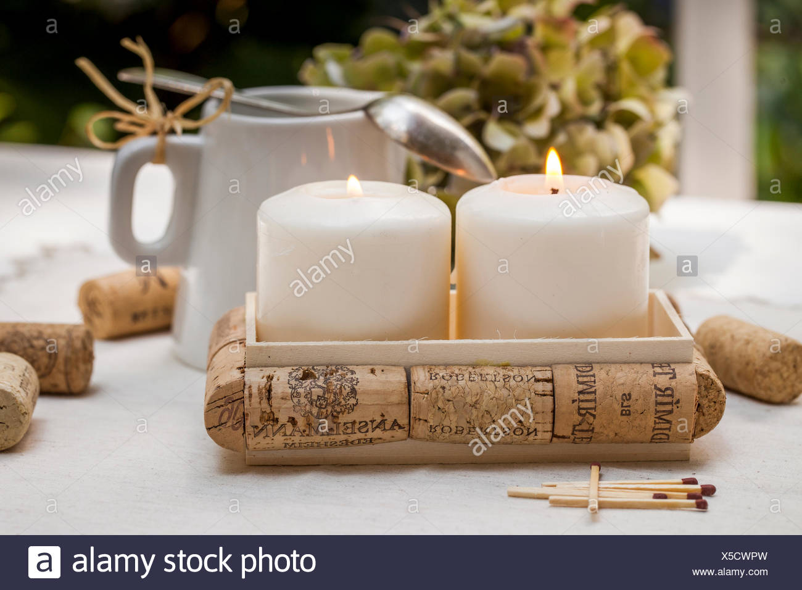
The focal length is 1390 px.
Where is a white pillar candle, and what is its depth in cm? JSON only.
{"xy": [353, 264], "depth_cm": 43.6}
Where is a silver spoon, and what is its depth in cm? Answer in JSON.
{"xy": [384, 112], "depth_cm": 50.6}
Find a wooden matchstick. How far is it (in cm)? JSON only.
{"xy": [601, 493], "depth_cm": 41.6}
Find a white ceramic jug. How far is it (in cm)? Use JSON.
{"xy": [239, 192], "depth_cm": 51.0}
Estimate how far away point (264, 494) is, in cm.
42.0
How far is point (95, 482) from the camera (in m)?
0.430
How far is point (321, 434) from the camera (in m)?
0.429
